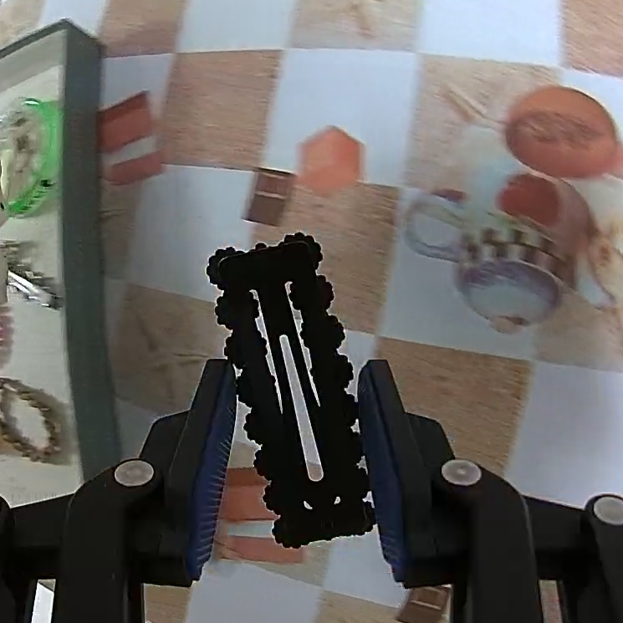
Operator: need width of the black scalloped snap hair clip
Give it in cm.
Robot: 2.7 centimeters
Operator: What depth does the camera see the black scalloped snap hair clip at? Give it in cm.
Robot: 12.6 centimeters
